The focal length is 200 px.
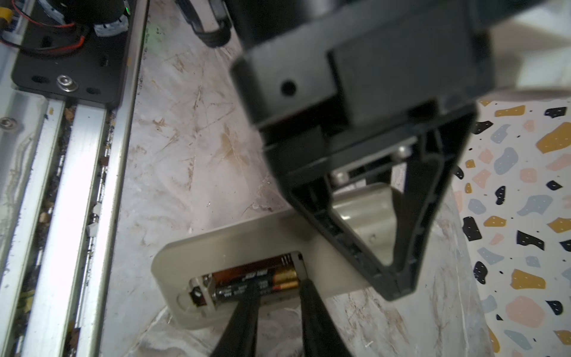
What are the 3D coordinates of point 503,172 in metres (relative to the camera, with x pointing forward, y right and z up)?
(0.489, 0.542, 0.008)

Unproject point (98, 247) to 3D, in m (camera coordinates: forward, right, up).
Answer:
(0.175, -0.159, -0.058)

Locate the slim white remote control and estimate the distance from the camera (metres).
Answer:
(235, 244), 0.095 metres

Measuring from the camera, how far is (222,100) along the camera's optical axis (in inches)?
10.49

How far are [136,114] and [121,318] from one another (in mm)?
180

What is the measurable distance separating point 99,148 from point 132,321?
0.151 metres

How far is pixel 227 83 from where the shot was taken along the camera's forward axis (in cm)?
27.7

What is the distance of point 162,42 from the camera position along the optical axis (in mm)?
246

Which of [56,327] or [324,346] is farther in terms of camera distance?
[56,327]

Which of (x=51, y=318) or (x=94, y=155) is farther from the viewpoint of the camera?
(x=94, y=155)

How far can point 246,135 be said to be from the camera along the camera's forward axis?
272 mm

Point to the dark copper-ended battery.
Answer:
(247, 280)

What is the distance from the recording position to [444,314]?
1.291ft

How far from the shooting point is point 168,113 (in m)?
0.229

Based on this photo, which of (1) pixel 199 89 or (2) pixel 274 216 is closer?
(2) pixel 274 216

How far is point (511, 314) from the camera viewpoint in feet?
1.514

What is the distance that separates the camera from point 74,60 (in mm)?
192

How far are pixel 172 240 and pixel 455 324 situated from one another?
1.793ft

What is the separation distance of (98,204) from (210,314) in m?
0.155
